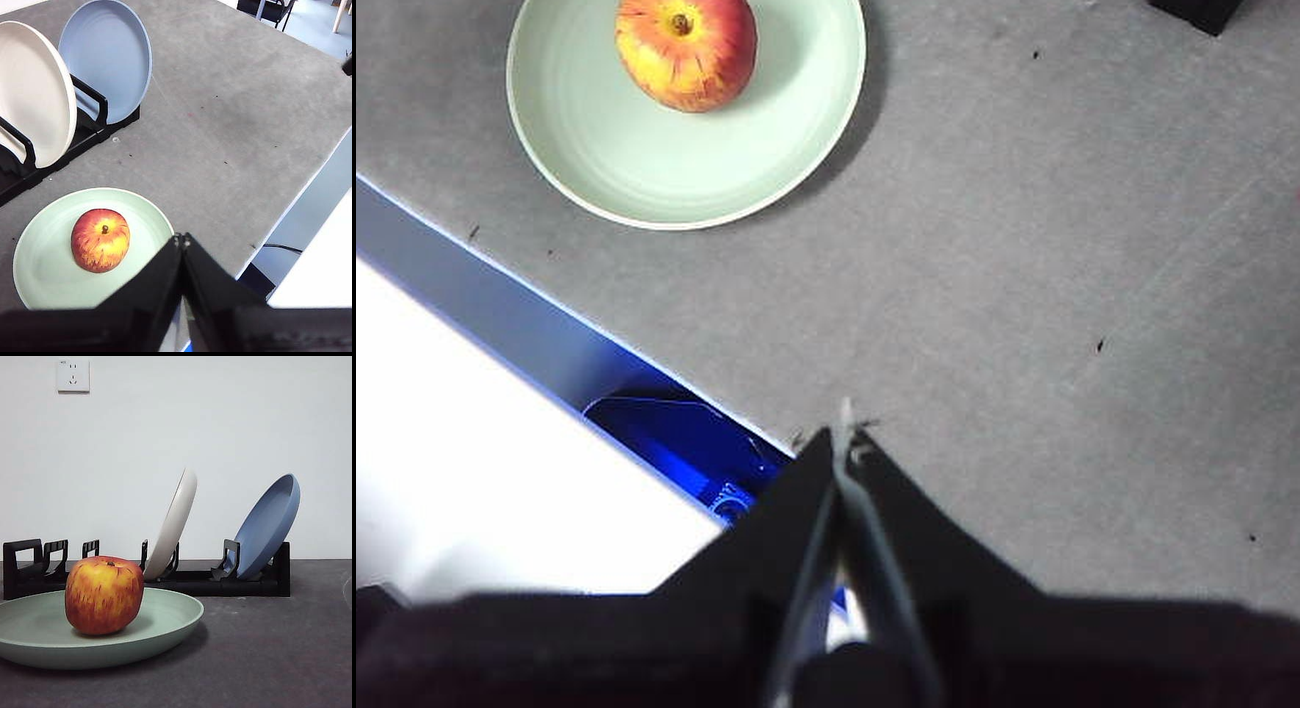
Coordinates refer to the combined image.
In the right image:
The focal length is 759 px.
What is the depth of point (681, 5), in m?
0.373
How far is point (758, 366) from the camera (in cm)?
40.2
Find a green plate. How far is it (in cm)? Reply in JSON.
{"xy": [782, 119], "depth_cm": 42.2}
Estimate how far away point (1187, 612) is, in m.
0.058
